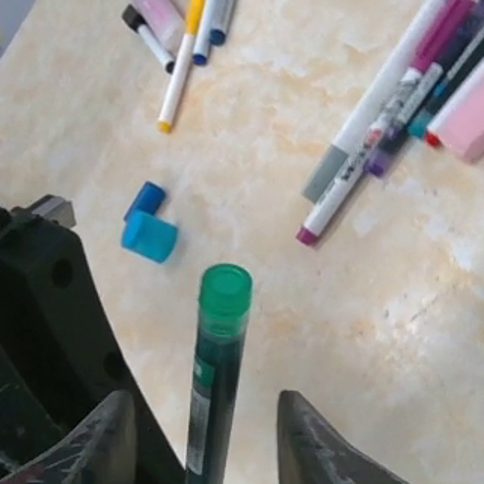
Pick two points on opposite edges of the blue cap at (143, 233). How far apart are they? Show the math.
True span ≈ 3.4 cm
Edges: (125, 226), (173, 247)
Apparent span = √((173 − 125)² + (247 − 226)²) = 52 px
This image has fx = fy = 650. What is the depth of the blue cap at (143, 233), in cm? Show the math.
Distance from the camera = focal length × true span ÷ apparent span = 650 × 3.4 ÷ 52 = 42.5 cm
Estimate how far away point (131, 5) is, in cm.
52.4
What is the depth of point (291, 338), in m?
0.337
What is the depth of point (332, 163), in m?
0.337
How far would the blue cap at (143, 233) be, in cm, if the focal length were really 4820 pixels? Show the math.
Distance from the camera = focal length × true span ÷ apparent span = 4820 × 3.4 ÷ 52 = 315.2 cm
